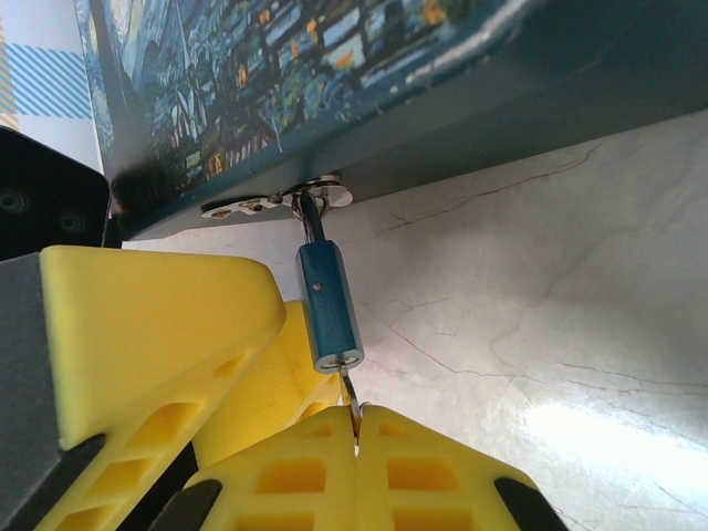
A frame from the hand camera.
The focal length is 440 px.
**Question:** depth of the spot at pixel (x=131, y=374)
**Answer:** 6.4 centimeters

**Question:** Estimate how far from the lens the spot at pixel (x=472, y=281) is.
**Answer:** 12.9 centimeters

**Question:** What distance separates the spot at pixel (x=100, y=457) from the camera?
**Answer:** 6.4 centimeters

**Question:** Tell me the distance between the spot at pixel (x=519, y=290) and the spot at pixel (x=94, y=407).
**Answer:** 10.1 centimeters

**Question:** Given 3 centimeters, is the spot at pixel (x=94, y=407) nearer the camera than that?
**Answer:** no

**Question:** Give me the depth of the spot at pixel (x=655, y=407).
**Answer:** 9.5 centimeters

